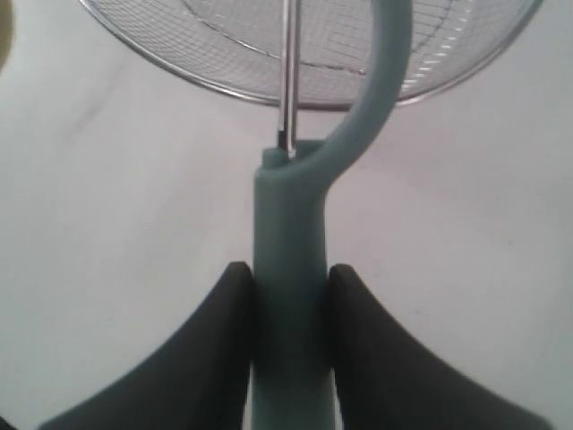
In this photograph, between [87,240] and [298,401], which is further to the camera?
[87,240]

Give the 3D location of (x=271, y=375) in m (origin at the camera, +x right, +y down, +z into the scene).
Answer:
(-0.003, 0.042, 0.104)

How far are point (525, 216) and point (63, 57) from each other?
37.2cm

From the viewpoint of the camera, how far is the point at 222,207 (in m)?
0.316

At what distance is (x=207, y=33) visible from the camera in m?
0.334

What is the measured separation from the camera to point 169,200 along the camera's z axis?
13.00 inches

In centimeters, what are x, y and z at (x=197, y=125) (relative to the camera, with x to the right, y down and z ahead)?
(-6.6, -5.2, 33.1)

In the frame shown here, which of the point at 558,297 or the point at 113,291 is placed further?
the point at 113,291

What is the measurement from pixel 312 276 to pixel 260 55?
0.249 meters

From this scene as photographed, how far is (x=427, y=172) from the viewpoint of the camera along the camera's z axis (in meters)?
0.289

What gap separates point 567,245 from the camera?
0.261m

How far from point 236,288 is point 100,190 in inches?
11.18

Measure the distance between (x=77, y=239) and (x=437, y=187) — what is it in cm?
27.6

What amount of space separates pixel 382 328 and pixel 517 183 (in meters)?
0.228

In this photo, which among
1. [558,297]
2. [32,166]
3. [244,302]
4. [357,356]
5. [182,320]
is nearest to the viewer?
[357,356]

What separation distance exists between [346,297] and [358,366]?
0.77 inches

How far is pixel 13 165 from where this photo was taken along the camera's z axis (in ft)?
1.250

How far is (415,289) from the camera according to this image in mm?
281

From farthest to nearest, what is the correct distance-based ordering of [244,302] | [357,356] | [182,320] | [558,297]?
[182,320]
[558,297]
[244,302]
[357,356]

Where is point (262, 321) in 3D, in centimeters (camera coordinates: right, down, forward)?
(-0.5, 3.0, 10.5)

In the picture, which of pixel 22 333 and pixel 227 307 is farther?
pixel 22 333

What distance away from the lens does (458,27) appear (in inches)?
11.55

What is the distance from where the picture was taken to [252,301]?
4.34 inches
